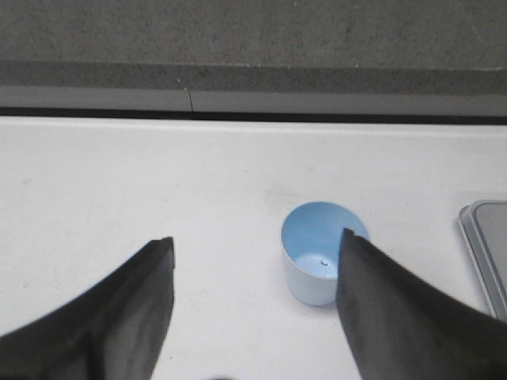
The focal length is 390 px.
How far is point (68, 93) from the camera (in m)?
0.514
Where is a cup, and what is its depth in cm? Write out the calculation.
Position in the image: (312, 229)
Edges: (291, 293), (339, 205)
Size in the image = sqrt((339 - 291)^2 + (293 - 205)^2) = 100 px
Physical size ≈ 9.7 cm
Depth = focal length * physical size / size in the image = 390 * 9.7 / 100 = 37.8 cm
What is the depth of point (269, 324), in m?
0.362
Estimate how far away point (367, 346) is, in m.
0.098
